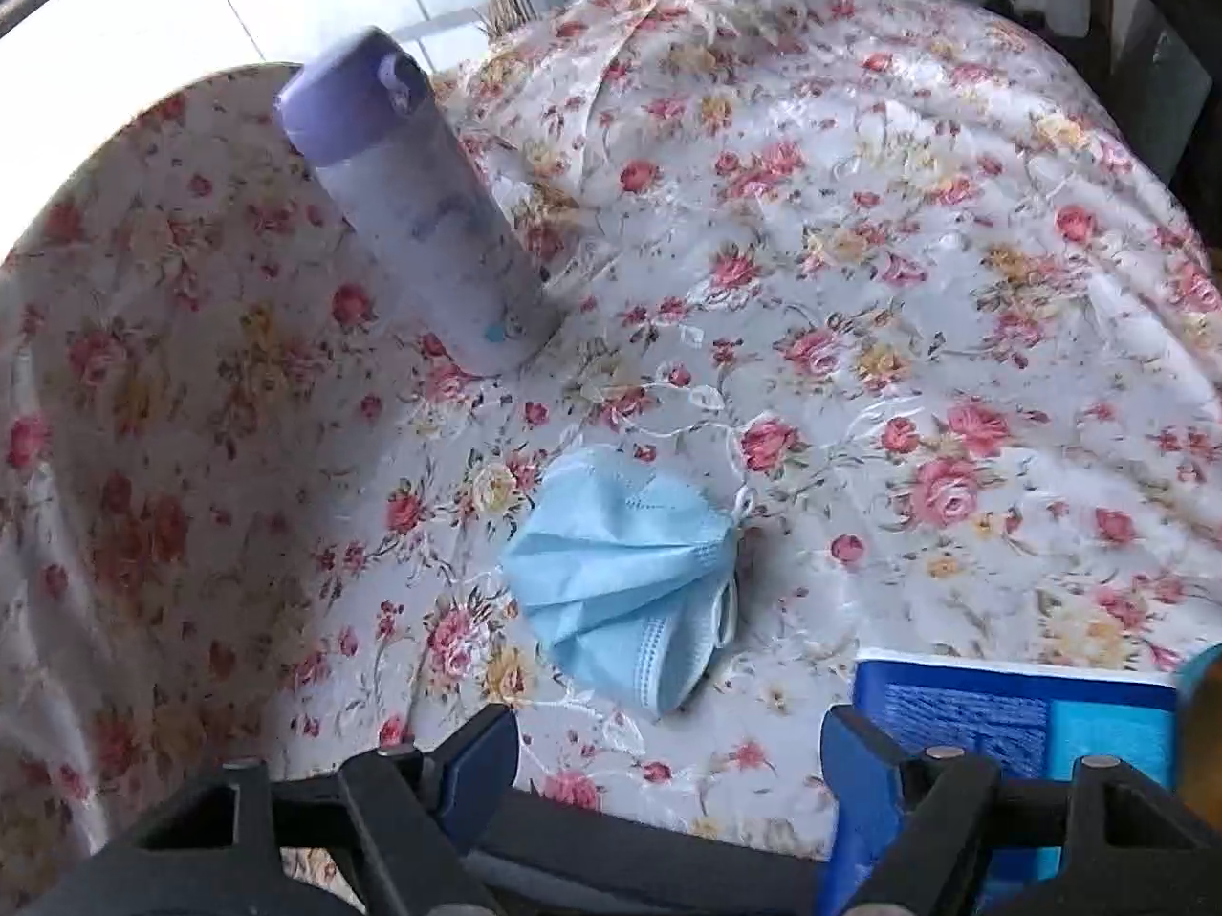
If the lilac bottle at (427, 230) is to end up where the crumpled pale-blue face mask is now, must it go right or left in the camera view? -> right
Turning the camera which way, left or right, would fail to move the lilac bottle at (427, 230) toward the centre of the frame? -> right
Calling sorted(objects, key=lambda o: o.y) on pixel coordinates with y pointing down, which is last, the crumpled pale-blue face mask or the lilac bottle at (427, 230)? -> the crumpled pale-blue face mask
